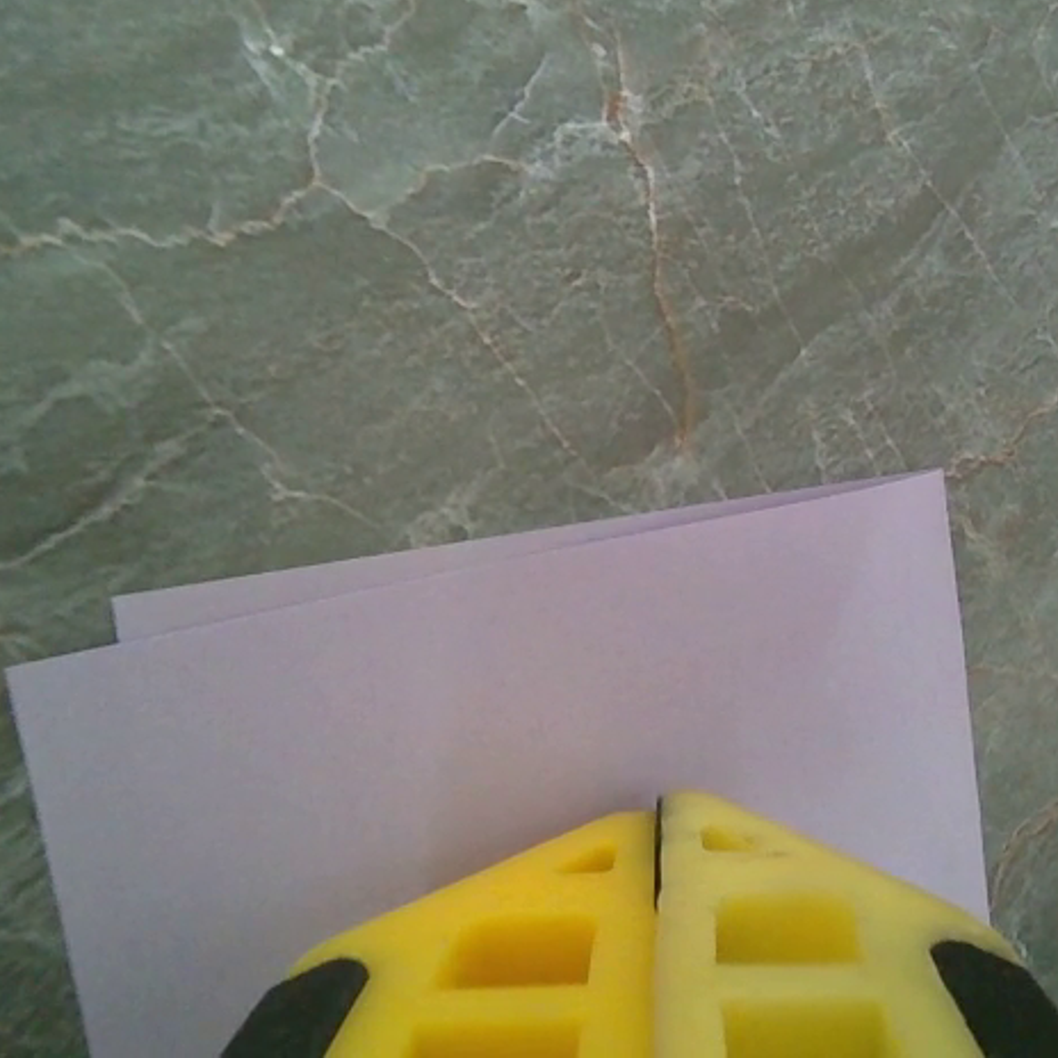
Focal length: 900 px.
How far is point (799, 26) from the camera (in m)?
0.106
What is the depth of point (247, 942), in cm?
7.4
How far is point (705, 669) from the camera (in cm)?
9.8
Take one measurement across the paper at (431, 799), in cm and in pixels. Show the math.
True span ≈ 10.1 cm
Endpoints: (54, 874), (962, 694)
Span in the image = √((962 - 54)² + (874 - 694)²) = 926 px
